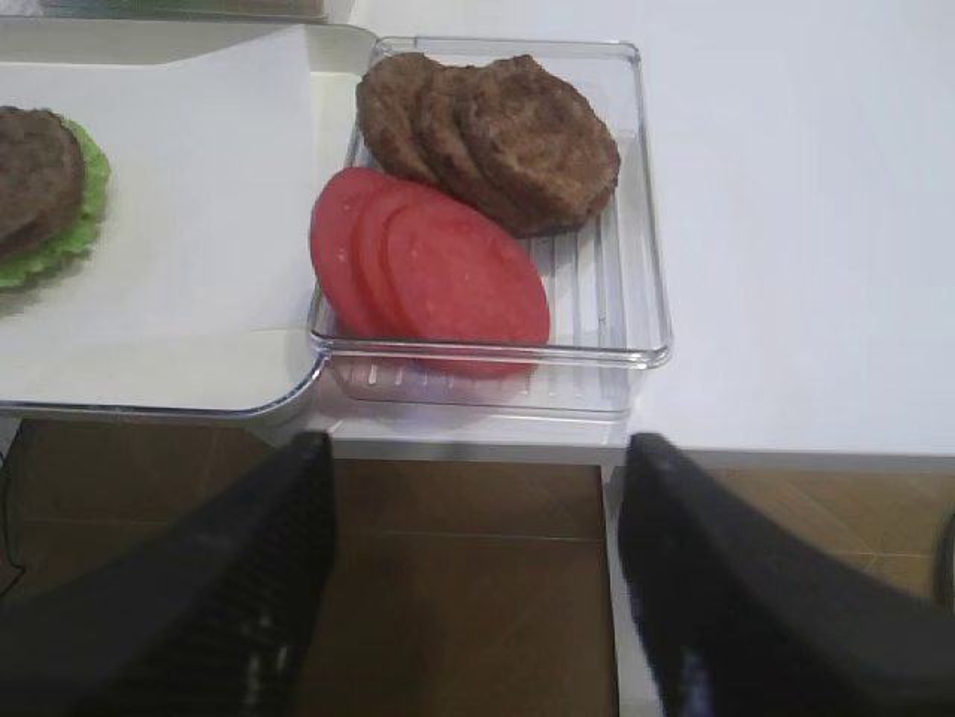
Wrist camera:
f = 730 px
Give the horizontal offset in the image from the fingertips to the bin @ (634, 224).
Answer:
right: 3.0 inches
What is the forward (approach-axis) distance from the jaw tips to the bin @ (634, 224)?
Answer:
~9.7 inches
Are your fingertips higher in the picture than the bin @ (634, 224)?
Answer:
no
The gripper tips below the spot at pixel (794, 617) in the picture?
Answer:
no
